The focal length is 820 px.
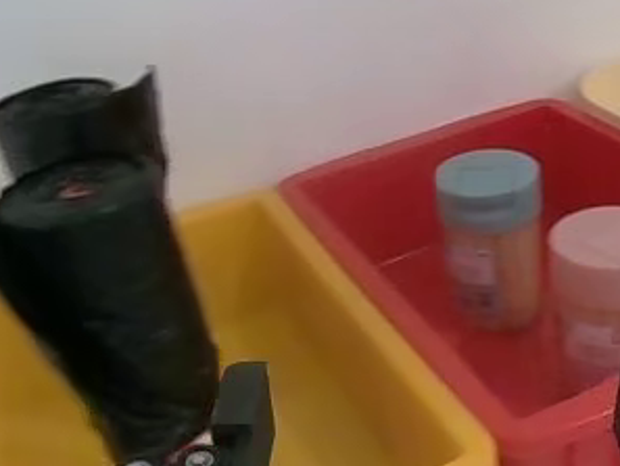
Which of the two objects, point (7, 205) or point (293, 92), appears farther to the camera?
point (293, 92)

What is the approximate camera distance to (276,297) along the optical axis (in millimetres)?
445

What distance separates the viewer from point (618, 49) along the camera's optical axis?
1.707 feet

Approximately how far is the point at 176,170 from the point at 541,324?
0.662 ft

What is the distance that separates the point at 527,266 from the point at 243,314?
15.6 centimetres

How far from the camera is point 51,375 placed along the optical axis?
0.414m

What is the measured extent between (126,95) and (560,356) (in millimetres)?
200

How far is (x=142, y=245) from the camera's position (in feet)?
0.767

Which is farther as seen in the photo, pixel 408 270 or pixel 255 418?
pixel 408 270

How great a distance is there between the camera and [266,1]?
428 millimetres

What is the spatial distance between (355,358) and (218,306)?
127 millimetres

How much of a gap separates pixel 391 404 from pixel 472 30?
0.842ft

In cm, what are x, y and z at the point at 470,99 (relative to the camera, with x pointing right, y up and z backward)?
(9.7, 8.0, -49.3)

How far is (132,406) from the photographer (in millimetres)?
248

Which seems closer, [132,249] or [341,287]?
[132,249]

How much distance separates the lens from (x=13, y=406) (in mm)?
407

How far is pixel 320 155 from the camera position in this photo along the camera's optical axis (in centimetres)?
46.8

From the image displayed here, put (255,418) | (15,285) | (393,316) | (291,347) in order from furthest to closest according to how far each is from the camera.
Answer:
(291,347)
(393,316)
(15,285)
(255,418)

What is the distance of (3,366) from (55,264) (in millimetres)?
206

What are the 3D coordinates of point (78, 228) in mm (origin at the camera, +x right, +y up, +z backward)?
(-59, 1, -223)

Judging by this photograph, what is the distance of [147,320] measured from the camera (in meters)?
0.239

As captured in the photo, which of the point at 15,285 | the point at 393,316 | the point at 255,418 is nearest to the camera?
the point at 255,418

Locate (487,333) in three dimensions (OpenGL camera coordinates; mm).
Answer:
(88, -50, -401)
